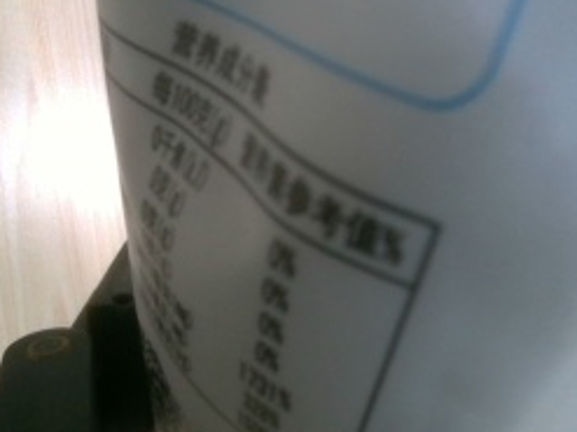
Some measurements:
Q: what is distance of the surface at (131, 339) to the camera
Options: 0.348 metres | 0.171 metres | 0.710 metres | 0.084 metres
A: 0.084 metres
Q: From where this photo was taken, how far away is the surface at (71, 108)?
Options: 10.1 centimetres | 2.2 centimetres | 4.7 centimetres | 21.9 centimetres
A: 21.9 centimetres
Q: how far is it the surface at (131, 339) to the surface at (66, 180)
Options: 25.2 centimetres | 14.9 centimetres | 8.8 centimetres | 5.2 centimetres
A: 14.9 centimetres
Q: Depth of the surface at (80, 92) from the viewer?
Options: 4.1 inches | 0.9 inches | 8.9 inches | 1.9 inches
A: 8.9 inches
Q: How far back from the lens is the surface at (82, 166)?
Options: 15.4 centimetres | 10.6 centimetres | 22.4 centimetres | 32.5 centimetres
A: 22.4 centimetres
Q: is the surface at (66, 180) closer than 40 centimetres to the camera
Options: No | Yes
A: Yes
